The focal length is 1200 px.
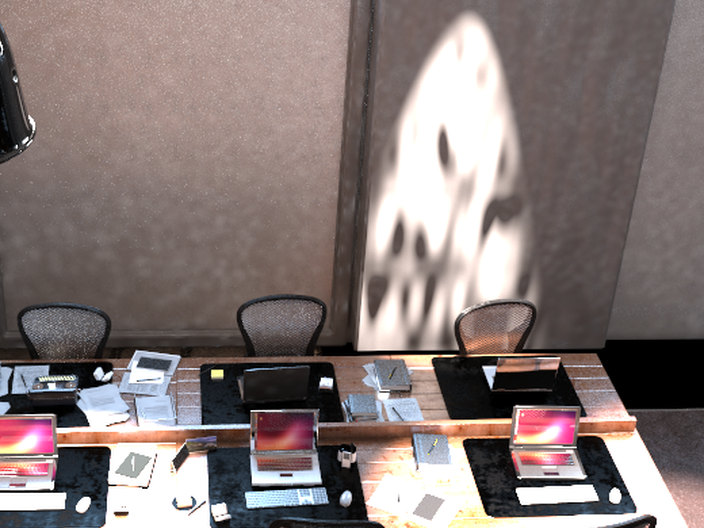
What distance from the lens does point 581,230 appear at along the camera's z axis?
8.64m

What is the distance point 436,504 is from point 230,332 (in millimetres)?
3005

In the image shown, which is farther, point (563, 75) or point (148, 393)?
point (563, 75)

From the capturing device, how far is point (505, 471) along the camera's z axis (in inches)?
268

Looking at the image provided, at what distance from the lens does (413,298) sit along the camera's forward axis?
8.75 meters

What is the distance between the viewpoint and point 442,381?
7.56 m

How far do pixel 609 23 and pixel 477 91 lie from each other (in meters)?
0.94

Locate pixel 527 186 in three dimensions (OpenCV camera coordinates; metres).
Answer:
(1.21, -0.54, 8.41)

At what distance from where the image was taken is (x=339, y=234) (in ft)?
28.7

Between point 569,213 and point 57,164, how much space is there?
3.59 meters

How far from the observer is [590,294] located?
892 cm

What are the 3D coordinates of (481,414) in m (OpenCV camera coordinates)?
(0.78, 0.91, 7.28)

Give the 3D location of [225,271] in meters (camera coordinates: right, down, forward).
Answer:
(-0.93, 0.06, 8.83)

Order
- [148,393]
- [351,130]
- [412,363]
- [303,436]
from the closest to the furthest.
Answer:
[303,436] → [148,393] → [412,363] → [351,130]

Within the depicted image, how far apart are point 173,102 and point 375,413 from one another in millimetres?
2609

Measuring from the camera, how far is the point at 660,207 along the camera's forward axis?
9.01m

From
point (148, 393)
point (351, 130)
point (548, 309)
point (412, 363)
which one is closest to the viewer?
point (148, 393)

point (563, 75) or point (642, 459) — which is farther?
point (563, 75)

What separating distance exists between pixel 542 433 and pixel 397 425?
834 millimetres

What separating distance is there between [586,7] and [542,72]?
19.4 inches

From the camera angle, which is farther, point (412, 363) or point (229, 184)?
point (229, 184)

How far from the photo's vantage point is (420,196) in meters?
8.35

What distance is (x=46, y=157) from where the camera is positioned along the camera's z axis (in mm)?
8218
